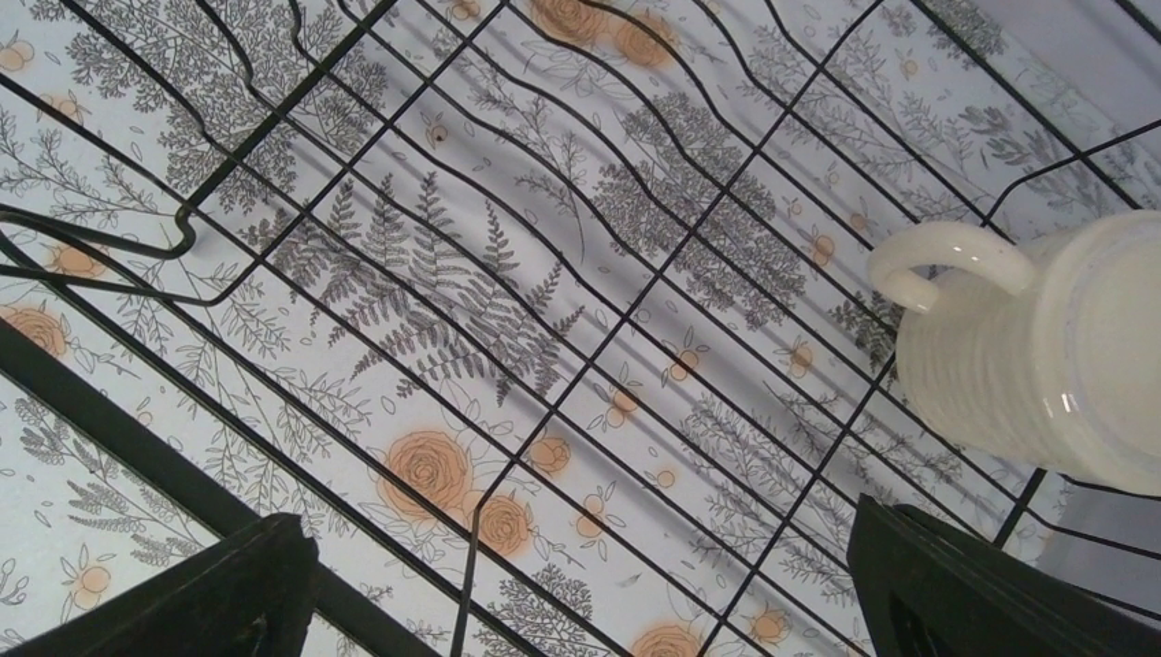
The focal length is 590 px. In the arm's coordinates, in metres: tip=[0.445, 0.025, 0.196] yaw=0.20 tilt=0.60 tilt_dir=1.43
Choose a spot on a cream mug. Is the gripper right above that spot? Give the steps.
Cream mug: pixel (1053, 356)
Going straight down, the gripper lands at: (518, 457)
Error right in the picture: about 0.177 m
Error up in the picture: about 0.037 m
Picture right, in the arm's axes = (cos(yaw), sin(yaw)) = (cos(0.20), sin(0.20)) = (0.980, 0.199)
Picture up, in the arm's axes = (-sin(yaw), cos(yaw)) = (-0.199, 0.980)
Move = error right * picture right + error up * picture up = 0.177 * (0.980, 0.199) + 0.037 * (-0.199, 0.980) = (0.166, 0.071) m
New position = tip + move = (0.445, 0.025) + (0.166, 0.071) = (0.611, 0.096) m
Length of the move = sqrt(0.166^2 + 0.071^2) = 0.181 m
Lined up (within 0.02 m)? 0.181 >= 0.02, so no
